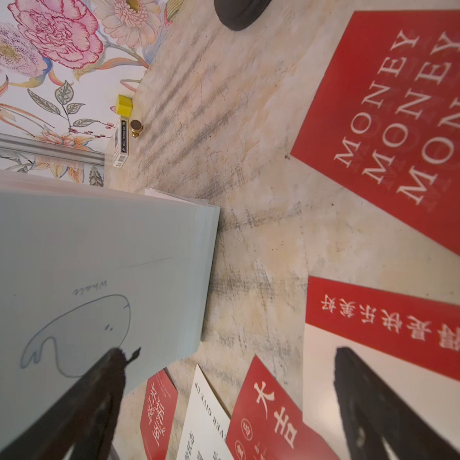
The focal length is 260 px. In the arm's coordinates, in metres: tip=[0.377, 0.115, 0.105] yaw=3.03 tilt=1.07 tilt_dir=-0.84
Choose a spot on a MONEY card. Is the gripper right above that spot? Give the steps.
MONEY card: pixel (447, 131)
Where the gripper would land: (359, 330)
Offset right in the image ≈ 0.051 m
Offset up in the image ≈ 0.095 m
Image right, in the arm's axes = (cos(yaw), sin(yaw)) = (cos(3.03), sin(3.03)) = (-0.994, 0.111)
Image up, in the arm's axes = (-sin(yaw), cos(yaw)) = (-0.111, -0.994)
Move = offset right × image right + offset up × image up = 0.051 × (-0.994, 0.111) + 0.095 × (-0.111, -0.994) = (-0.061, -0.089) m
New position = tip + move = (0.377, 0.115) + (-0.061, -0.089) = (0.316, 0.026) m
Length of the move = √((-0.061)² + (-0.089)²) = 0.108 m
Lined up (within 0.02 m)? 0.108 ≥ 0.02, so no
